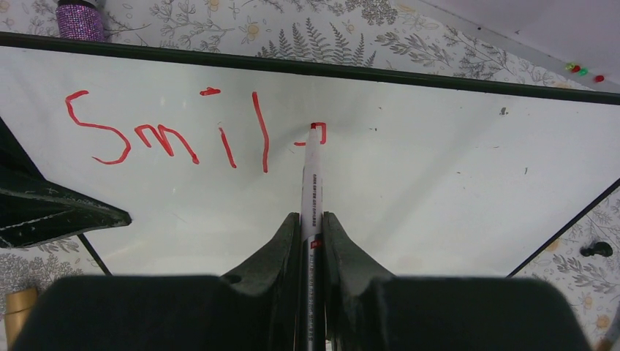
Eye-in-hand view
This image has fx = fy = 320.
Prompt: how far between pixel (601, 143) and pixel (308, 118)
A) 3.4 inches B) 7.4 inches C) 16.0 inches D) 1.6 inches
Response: B) 7.4 inches

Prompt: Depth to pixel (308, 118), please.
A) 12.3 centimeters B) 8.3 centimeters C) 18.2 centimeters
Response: C) 18.2 centimeters

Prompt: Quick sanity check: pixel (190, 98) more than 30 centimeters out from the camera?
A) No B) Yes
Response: A) No

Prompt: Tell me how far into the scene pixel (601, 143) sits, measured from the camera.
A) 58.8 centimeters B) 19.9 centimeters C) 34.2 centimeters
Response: B) 19.9 centimeters

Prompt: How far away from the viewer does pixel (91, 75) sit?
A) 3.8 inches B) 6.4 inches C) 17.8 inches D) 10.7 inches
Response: B) 6.4 inches

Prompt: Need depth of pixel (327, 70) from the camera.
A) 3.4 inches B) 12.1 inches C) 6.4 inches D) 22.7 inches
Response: C) 6.4 inches

